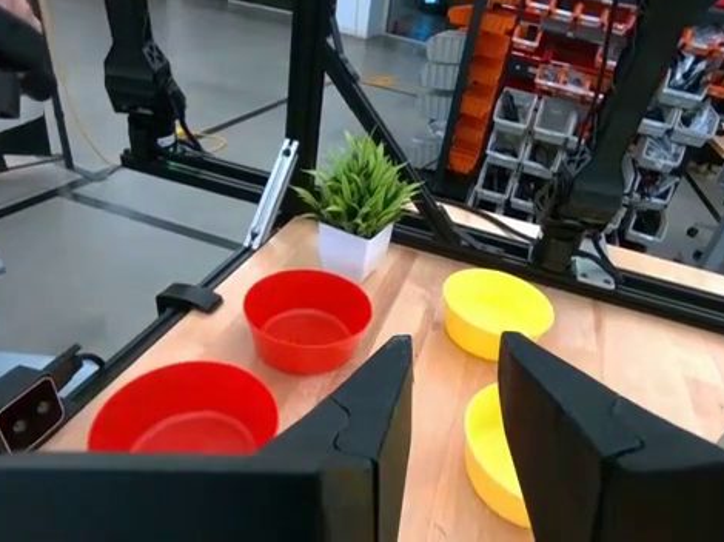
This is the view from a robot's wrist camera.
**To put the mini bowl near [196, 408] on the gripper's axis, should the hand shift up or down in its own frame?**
Down.

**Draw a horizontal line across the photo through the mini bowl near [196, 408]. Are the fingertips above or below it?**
Above.

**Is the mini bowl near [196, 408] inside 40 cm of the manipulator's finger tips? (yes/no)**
Yes.

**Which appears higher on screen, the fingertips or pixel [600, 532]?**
The fingertips.

